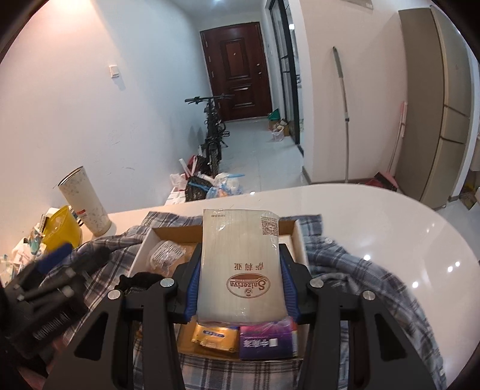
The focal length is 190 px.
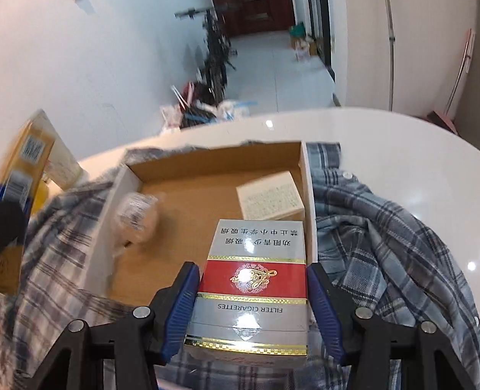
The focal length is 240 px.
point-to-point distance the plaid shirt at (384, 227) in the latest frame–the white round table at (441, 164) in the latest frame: 18.6 cm.
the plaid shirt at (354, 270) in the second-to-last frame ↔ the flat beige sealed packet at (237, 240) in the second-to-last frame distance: 17.8 cm.
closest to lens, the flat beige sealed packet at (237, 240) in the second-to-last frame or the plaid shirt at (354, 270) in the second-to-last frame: The flat beige sealed packet.
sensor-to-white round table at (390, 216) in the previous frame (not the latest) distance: 27.5 cm.
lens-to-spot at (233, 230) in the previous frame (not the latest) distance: 11.2 cm.
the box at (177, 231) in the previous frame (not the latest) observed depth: 28.5 cm.
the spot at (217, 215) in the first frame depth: 12.0 cm.
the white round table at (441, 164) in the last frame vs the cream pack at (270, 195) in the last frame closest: The cream pack.
